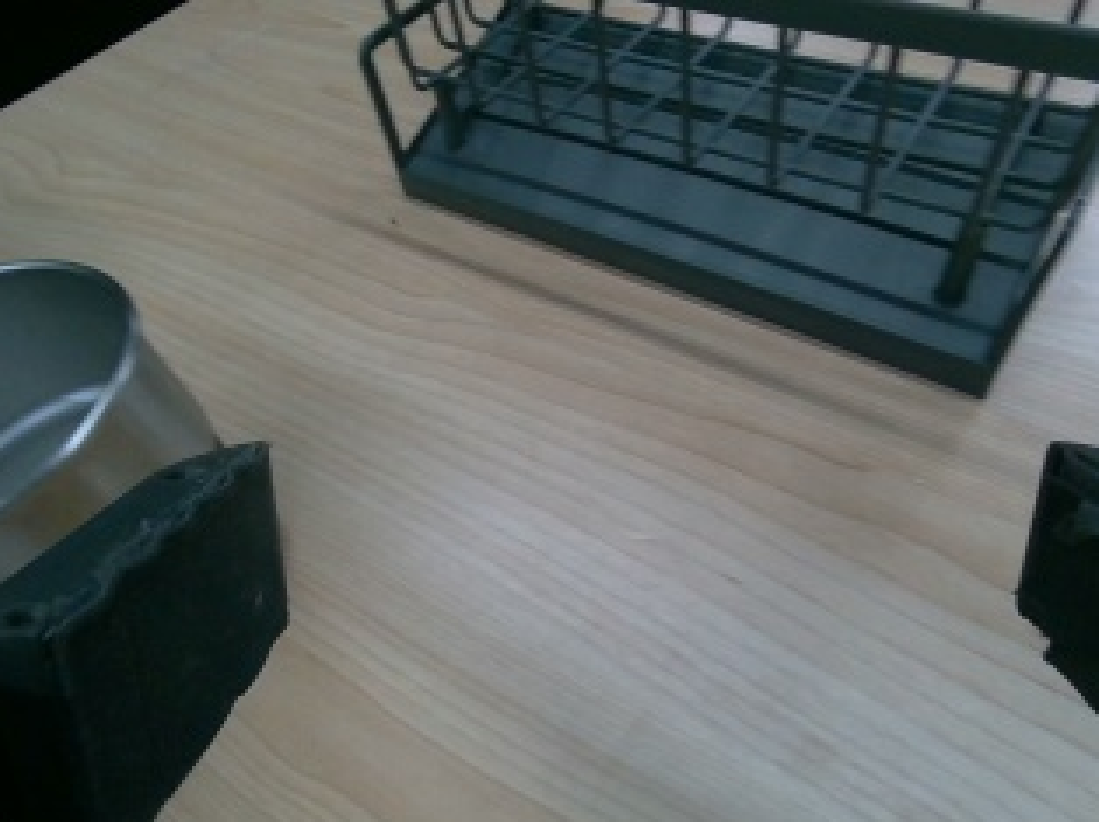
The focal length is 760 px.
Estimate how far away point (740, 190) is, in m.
0.257
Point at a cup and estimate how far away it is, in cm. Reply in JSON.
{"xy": [22, 411], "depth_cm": 19.4}
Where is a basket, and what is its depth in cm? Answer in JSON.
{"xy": [817, 159], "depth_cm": 25.7}
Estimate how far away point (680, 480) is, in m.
0.215
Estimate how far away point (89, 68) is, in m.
0.420
